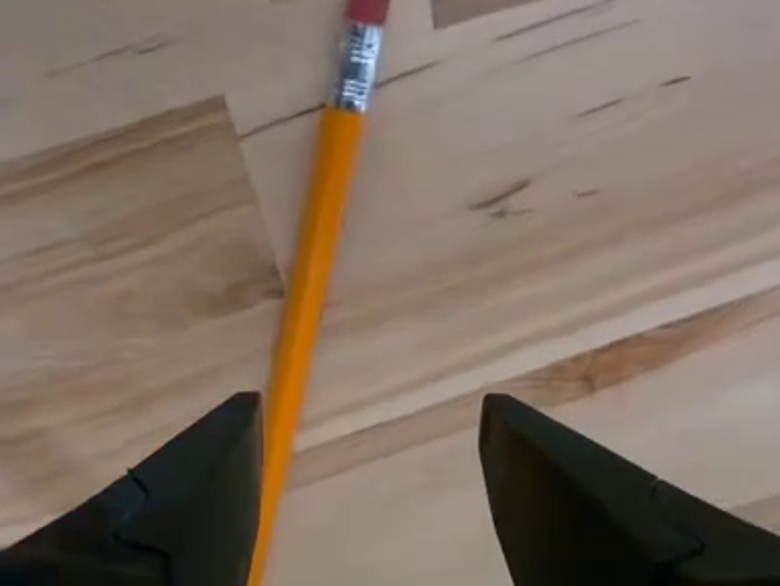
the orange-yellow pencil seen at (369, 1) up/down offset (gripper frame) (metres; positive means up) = 0.067
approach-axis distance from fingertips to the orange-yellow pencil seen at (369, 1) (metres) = 0.024
